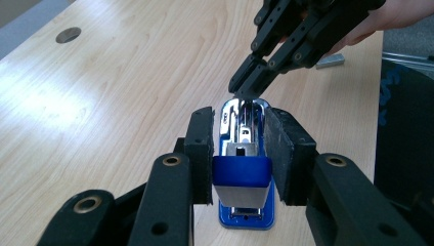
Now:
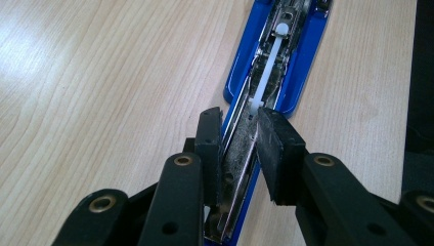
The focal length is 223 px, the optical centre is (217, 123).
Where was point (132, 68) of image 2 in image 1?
hidden
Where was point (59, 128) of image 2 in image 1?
hidden
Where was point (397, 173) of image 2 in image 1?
out of view
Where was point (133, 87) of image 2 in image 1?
hidden
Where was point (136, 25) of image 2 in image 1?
[164, 143]
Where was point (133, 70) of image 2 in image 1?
hidden
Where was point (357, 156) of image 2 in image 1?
out of view
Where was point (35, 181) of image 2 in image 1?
out of view
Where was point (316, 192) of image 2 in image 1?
on the gripper
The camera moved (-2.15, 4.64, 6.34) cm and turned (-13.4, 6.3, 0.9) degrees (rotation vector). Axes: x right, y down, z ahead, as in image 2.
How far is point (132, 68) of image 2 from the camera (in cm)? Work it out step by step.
Match in image 1: hidden, so can't triangulate
Depth by eye: about 16.9 cm
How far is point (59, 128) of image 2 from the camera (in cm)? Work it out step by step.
Match in image 1: hidden, so can't triangulate
Depth by eye: about 15.4 cm
